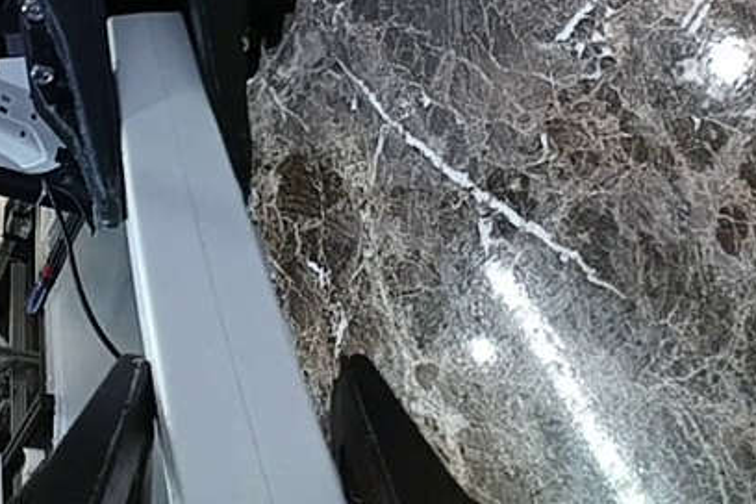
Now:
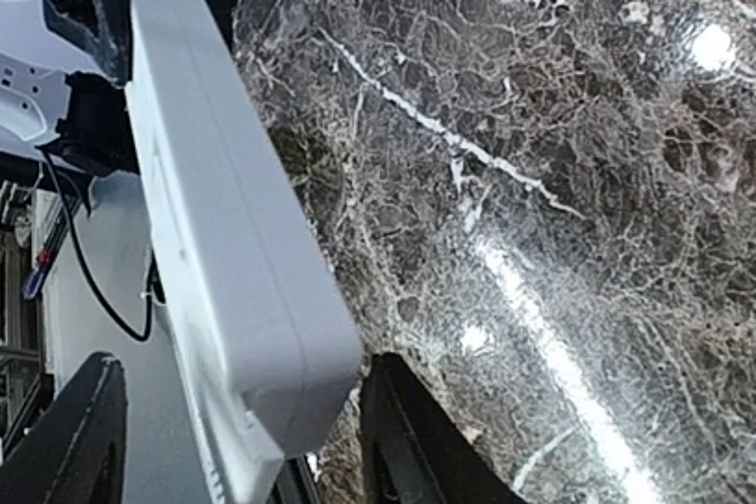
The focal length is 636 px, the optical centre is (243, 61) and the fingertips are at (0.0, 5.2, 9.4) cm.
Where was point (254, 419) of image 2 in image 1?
out of view
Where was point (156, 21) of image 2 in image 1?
[151, 170]
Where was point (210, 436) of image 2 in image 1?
out of view
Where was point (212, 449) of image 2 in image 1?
out of view
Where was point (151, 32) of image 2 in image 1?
[144, 186]
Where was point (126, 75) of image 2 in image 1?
[118, 218]
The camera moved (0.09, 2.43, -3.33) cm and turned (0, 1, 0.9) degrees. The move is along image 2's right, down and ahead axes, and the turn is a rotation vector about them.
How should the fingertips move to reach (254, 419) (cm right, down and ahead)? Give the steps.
Match in image 1: out of view, so can't triangulate
Depth ~ 7.5 cm
Right of the camera ~ 0.1 cm
Down from the camera ~ 4.8 cm
From the fingertips = (right, down, depth) - fingertips = (0.1, 4.8, 7.5) - (0.0, 5.2, 9.4) = (0.1, -0.4, -1.9) cm
Would closing now pinch that exact spot? maybe
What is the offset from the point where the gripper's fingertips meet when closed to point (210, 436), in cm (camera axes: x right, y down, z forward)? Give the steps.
Match in image 1: out of view, so can't triangulate
Depth ~ 8.8 cm
Right of the camera ~ -0.5 cm
Down from the camera ~ 5.9 cm
From the fingertips = (right, down, depth) - fingertips = (-0.5, 5.9, 8.8) - (0.0, 5.2, 9.4) = (-0.5, 0.7, -0.6) cm
Would closing now pinch that exact spot? yes
